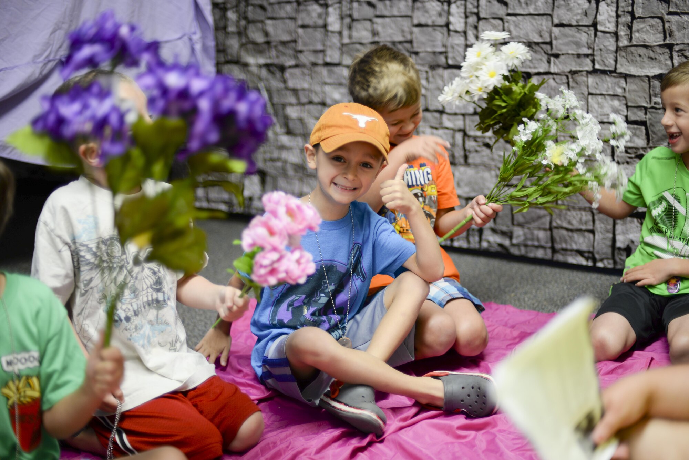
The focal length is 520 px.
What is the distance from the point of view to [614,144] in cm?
138

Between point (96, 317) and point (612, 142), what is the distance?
51.7 inches

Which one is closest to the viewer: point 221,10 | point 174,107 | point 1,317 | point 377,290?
point 174,107

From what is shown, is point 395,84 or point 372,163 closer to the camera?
point 372,163

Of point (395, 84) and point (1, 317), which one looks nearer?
point (1, 317)

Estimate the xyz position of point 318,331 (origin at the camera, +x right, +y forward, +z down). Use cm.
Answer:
(-6, 114, 22)

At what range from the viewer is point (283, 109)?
9.55 ft

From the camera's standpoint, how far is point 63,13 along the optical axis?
1899 millimetres

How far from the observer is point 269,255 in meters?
0.72

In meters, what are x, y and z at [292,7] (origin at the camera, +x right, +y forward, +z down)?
(-0.28, 2.79, -1.20)

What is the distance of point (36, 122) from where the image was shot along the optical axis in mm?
598

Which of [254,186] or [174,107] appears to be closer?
[174,107]

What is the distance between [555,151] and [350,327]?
706 millimetres

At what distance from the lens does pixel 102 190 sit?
1095mm

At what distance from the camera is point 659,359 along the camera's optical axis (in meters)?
1.46

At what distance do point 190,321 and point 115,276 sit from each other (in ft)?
2.61

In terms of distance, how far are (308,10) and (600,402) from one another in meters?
2.57

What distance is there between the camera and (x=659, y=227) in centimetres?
158

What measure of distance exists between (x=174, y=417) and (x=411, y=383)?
529 millimetres

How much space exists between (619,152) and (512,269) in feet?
2.25

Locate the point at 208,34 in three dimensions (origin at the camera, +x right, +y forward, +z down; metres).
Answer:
(-0.67, 2.56, -0.97)

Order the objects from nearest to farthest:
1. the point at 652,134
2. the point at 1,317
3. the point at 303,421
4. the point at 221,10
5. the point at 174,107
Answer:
the point at 174,107 → the point at 1,317 → the point at 303,421 → the point at 652,134 → the point at 221,10

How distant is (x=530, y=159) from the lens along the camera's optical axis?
1394 mm
